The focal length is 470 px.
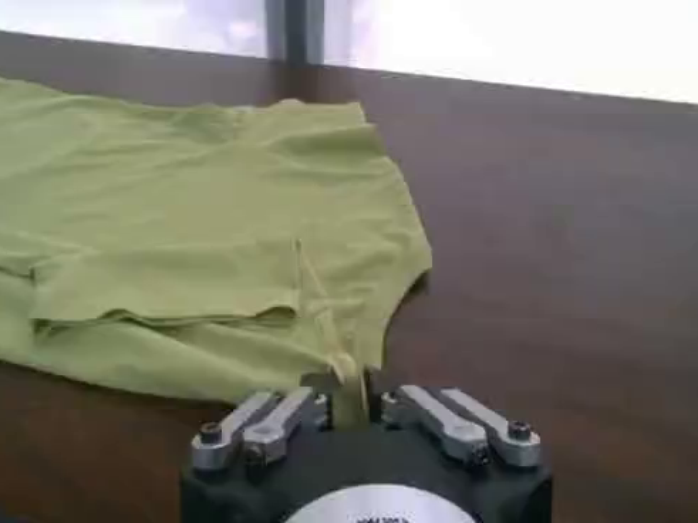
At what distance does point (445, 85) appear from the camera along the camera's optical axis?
2.279 feet

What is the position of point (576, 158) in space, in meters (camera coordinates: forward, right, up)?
(0.549, 0.263, 0.119)

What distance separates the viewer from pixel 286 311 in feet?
1.120

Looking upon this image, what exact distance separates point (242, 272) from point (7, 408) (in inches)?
7.17

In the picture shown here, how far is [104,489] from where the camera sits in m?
0.258

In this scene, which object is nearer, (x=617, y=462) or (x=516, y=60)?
(x=617, y=462)

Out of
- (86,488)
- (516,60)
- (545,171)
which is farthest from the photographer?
(516,60)

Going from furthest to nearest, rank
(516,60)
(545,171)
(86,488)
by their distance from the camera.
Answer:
(516,60) > (545,171) > (86,488)

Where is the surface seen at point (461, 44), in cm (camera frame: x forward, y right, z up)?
(69.9, 16.6, 32.2)

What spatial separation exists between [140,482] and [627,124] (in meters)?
0.680

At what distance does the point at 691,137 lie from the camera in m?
0.603

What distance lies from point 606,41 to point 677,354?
0.509 m

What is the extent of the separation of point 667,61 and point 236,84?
2.002 ft

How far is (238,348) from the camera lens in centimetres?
31.3

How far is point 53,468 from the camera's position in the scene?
10.46 inches

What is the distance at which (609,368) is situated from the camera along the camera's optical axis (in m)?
0.334

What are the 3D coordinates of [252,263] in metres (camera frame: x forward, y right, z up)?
(0.368, -0.078, -0.002)

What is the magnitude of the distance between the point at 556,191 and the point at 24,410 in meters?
0.509

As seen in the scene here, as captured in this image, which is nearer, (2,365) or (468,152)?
(2,365)

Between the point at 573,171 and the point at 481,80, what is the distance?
0.865 feet

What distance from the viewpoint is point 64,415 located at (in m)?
0.291

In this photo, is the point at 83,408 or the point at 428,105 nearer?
the point at 83,408

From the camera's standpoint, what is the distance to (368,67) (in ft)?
2.429
